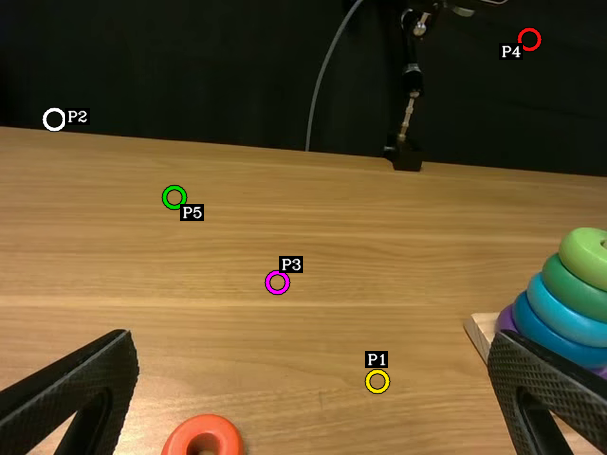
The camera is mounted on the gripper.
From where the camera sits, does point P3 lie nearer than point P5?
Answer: yes
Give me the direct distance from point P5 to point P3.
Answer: Looks like 7.2 inches.
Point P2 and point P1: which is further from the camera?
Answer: The more distant is point P2.
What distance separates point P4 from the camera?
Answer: It's roughly 25.9 inches from the lens.
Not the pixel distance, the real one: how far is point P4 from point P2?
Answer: It's about 32.8 inches.
